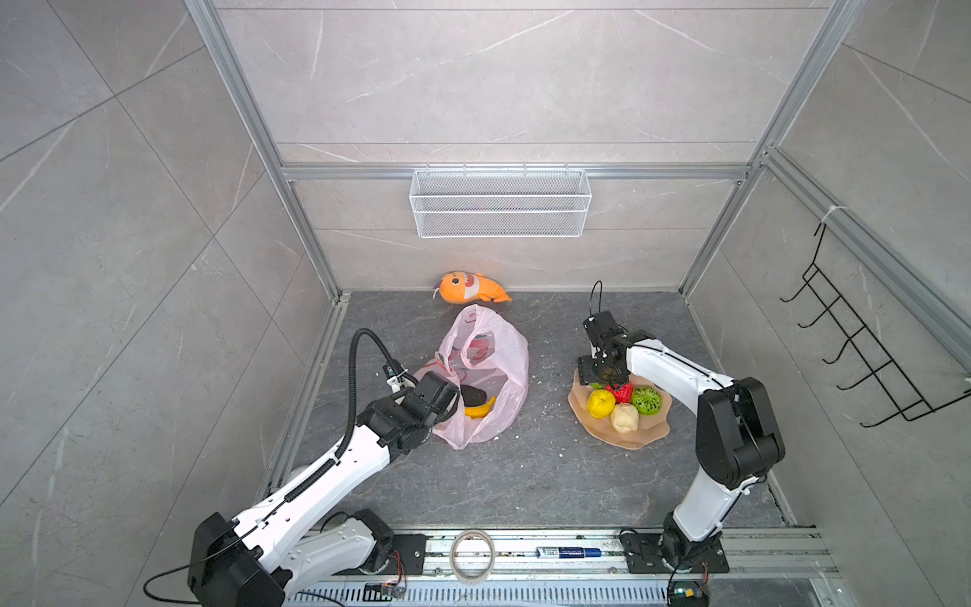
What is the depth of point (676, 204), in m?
1.028
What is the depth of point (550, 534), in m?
0.786
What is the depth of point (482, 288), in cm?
116.5
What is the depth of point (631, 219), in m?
1.065
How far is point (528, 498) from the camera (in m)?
0.826
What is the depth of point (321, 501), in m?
0.450
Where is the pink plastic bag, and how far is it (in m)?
(488, 357), 0.840 m
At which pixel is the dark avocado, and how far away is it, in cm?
(472, 396), 93.3 cm
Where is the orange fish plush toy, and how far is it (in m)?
(456, 288), 1.121 m
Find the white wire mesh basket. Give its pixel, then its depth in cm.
(554, 209), 89.9 cm
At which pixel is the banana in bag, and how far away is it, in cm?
(475, 410), 93.5 cm
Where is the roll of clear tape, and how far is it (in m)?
(471, 531), 0.761 m
